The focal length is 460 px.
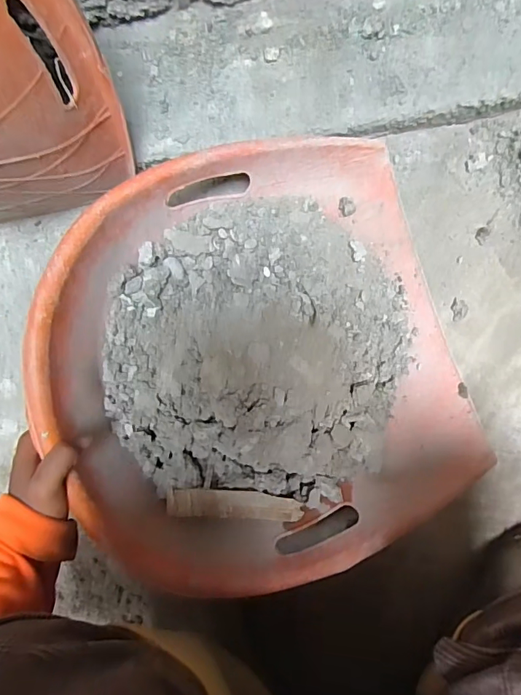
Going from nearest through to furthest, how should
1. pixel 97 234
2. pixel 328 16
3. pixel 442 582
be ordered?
pixel 97 234, pixel 328 16, pixel 442 582

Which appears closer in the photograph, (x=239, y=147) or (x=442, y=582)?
(x=239, y=147)

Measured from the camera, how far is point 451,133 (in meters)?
0.524

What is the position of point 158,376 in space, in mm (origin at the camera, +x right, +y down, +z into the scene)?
(-107, 31, 482)

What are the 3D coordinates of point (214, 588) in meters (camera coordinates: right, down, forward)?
(-0.041, 0.215, 0.407)

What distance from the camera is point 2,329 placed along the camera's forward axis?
57.1 cm

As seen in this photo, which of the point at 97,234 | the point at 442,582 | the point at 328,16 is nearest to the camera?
the point at 97,234

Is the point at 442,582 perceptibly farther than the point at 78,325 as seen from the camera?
Yes

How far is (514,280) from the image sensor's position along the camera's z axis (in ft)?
1.732

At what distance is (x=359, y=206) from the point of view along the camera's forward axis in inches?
19.93

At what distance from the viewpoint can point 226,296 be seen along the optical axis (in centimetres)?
49.7

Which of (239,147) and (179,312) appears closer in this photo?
(239,147)

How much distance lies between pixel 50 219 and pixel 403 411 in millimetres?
478

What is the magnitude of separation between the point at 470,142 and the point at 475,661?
1.654ft

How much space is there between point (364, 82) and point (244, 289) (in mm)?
248

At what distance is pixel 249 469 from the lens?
19.09 inches

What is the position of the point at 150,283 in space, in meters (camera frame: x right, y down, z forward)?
(-0.118, -0.068, 0.490)

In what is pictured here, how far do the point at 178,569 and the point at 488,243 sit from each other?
0.481 meters

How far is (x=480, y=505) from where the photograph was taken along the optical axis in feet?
1.774

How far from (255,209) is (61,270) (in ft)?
0.695

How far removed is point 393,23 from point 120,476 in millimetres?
548

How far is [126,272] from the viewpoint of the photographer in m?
0.482

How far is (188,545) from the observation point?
46.1cm
